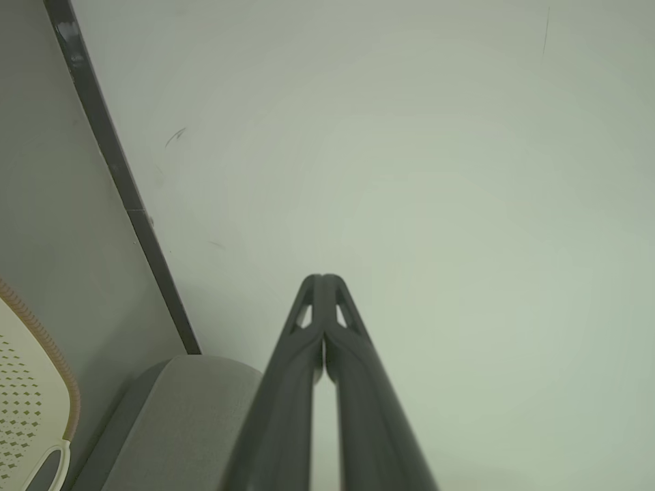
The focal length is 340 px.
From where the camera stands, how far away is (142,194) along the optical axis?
78.0 centimetres

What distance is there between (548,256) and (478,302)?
213 mm

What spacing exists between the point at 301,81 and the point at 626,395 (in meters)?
1.235

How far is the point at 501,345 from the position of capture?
93.4cm

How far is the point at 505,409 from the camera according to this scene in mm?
1090

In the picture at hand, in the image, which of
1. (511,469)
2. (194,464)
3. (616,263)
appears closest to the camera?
(194,464)

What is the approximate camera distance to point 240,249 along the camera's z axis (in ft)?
2.779

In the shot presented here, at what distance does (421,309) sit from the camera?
89.7 centimetres

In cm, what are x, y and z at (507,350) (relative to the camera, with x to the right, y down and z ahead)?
(50.8, 29.8, 94.4)

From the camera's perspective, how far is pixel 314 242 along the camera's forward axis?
0.824 m

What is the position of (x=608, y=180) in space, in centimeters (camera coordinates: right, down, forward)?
(52.3, -12.1, 60.3)

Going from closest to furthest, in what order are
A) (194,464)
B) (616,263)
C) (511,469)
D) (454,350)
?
1. (194,464)
2. (616,263)
3. (454,350)
4. (511,469)

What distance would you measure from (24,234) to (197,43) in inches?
17.96

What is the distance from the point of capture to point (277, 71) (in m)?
0.633

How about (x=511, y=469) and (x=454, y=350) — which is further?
(x=511, y=469)

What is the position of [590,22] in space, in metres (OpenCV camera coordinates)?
(0.435, -0.368, 0.519)

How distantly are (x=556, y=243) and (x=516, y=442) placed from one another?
0.824 meters

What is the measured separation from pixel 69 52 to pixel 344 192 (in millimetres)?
615

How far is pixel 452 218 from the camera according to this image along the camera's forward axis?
2.505 feet

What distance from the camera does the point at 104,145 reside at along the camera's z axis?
2.353 feet

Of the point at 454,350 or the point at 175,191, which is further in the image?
the point at 454,350

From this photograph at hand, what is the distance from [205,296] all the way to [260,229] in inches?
10.97

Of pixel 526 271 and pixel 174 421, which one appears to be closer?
pixel 174 421
